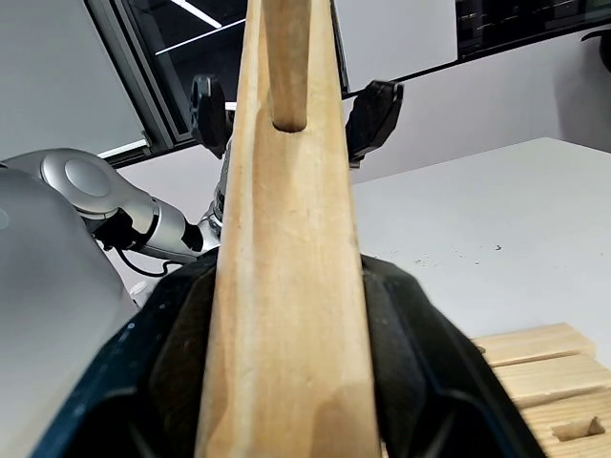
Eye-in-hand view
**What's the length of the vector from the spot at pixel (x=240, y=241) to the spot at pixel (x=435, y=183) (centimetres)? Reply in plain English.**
Taking depth into account, the spot at pixel (x=240, y=241) and the spot at pixel (x=435, y=183) are 71.7 cm apart.

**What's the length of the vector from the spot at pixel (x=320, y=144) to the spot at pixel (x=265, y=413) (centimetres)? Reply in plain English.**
Taking depth into account, the spot at pixel (x=320, y=144) and the spot at pixel (x=265, y=413) are 7.4 cm apart.

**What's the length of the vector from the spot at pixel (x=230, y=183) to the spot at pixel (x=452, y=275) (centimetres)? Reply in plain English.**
Taking depth into account, the spot at pixel (x=230, y=183) and the spot at pixel (x=452, y=275) are 42.0 cm apart.

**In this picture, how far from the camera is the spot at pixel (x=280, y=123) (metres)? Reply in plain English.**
Measured from the camera, the spot at pixel (x=280, y=123) is 0.091 m away.

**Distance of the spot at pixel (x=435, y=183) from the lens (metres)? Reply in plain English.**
The z-distance from the camera to the spot at pixel (x=435, y=183) is 0.691 m.

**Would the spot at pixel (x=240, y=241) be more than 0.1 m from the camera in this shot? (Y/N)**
N

